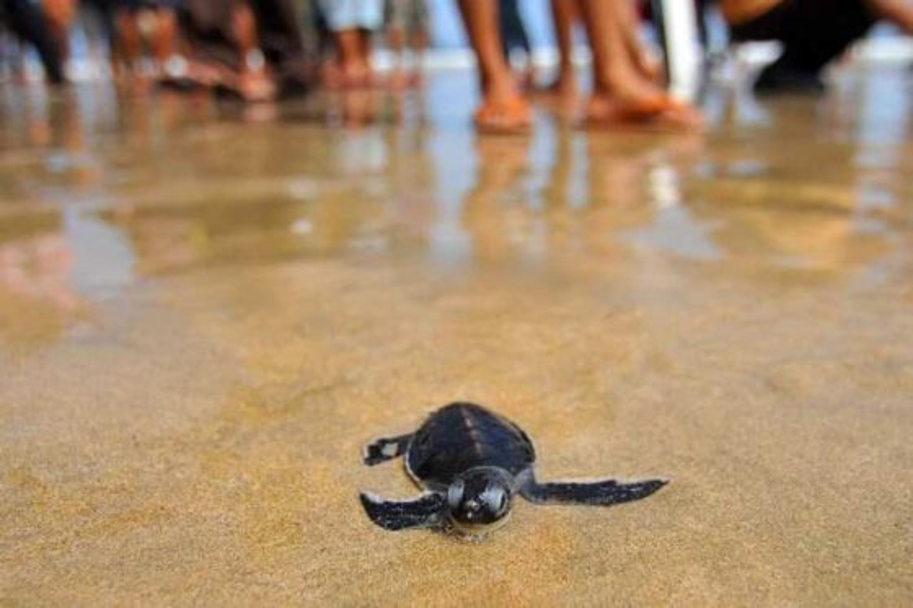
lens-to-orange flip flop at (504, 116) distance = 8.1 ft
